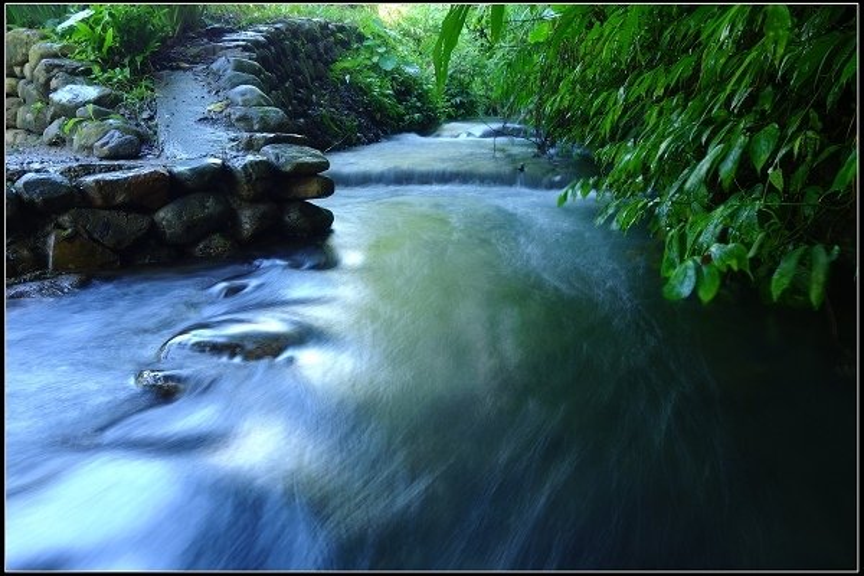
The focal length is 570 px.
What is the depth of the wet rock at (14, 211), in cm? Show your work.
Edges: (8, 183), (8, 234)
True size ≈ 29.4 cm
Apparent size = 234 − 183 = 51 px
Depth = focal length × true size ÷ apparent size = 570 × 29.4 ÷ 51 = 328.6 cm
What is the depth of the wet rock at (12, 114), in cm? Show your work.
Edges: (14, 97), (13, 128)
True size ≈ 29.8 cm
Apparent size = √((14 − 13)² + (128 − 97)²) = 31 px
Depth = focal length × true size ÷ apparent size = 570 × 29.8 ÷ 31 = 547.9 cm
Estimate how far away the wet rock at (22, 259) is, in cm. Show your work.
Edges: (21, 241), (21, 276)
True size ≈ 20.1 cm
Apparent size = 276 − 241 = 35 px
Depth = focal length × true size ÷ apparent size = 570 × 20.1 ÷ 35 = 327.3 cm
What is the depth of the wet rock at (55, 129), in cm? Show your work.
Edges: (57, 118), (57, 145)
True size ≈ 22.2 cm
Apparent size = 145 − 118 = 27 px
Depth = focal length × true size ÷ apparent size = 570 × 22.2 ÷ 27 = 468.7 cm
